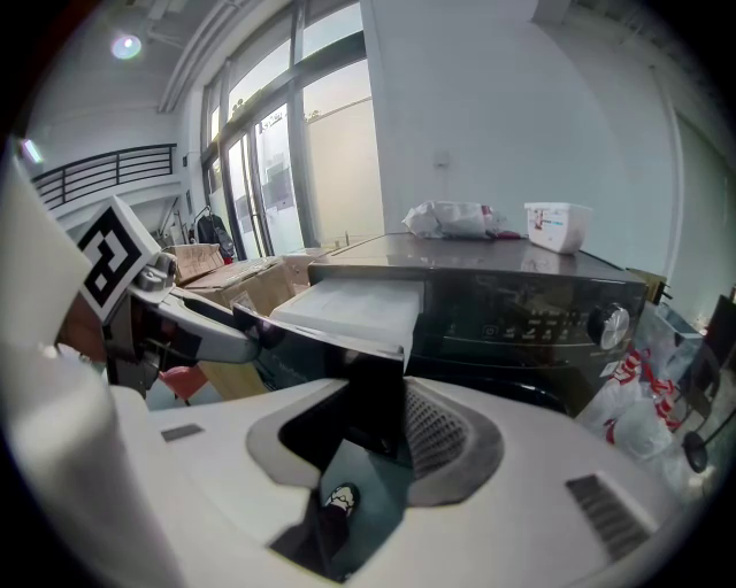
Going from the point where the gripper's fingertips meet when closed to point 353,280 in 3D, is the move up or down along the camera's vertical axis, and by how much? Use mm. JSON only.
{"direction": "up", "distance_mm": 69}

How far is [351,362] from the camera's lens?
0.339 feet

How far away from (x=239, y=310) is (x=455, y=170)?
3.685 ft

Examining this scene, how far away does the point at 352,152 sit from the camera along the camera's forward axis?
1.222 m

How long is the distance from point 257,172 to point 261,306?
2.108m

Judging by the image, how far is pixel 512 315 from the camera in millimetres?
176

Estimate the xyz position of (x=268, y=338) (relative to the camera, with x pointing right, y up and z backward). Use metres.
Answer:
(-0.092, -0.041, -0.134)

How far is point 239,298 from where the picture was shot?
45.0 centimetres

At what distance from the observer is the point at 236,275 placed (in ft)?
1.601

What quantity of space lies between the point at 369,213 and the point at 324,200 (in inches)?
19.21

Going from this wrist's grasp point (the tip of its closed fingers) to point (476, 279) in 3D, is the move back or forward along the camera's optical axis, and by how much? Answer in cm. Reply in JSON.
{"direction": "forward", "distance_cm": 7.6}

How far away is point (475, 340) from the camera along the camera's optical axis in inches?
8.05

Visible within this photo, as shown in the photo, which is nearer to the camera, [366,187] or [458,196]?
[458,196]

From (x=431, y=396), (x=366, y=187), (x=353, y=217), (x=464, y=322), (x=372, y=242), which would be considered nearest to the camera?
(x=431, y=396)

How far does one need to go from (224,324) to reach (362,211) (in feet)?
4.680

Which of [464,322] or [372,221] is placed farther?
[372,221]

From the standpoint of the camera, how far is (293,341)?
0.122 m

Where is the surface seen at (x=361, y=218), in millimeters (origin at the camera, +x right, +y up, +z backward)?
(-112, 629, -1433)

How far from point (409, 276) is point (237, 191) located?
2883mm

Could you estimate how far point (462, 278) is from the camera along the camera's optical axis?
0.189 meters

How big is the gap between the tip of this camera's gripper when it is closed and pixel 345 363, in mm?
13

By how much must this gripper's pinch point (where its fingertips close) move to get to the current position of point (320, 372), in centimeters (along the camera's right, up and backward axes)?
(-3.2, -0.6, -0.9)

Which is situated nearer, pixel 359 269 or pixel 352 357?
pixel 352 357

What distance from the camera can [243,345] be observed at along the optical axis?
12.6 centimetres

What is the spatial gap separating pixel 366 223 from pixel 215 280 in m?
1.213

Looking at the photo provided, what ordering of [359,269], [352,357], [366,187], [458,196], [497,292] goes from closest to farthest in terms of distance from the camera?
[352,357] → [497,292] → [359,269] → [458,196] → [366,187]

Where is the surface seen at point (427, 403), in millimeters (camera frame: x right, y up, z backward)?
(26, -55, -74)
